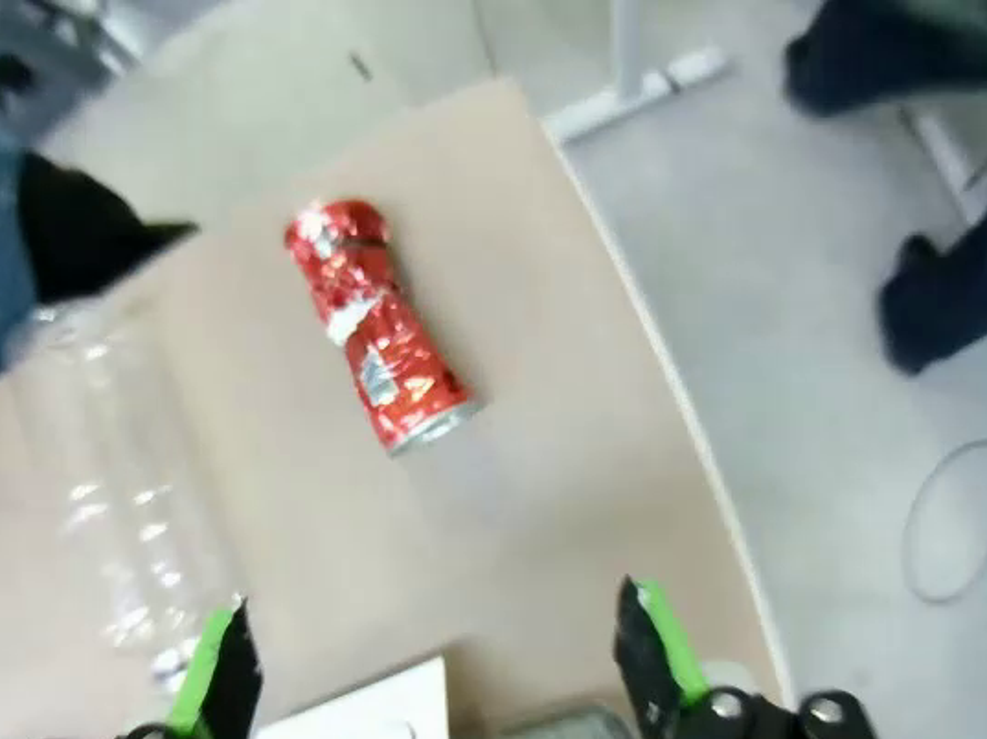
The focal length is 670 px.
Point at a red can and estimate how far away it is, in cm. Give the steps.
Location: (377, 328)
Edges: (333, 341), (409, 303)
Span in the image = √((409 - 333)² + (341 - 303)²) = 85 px
Actual span ≈ 4.1 cm
Depth = focal length · actual span / span in the image = 670 · 4.1 / 85 = 32.3 cm
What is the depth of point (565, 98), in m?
1.086
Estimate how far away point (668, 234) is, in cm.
109.6
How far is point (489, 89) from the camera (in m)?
0.344
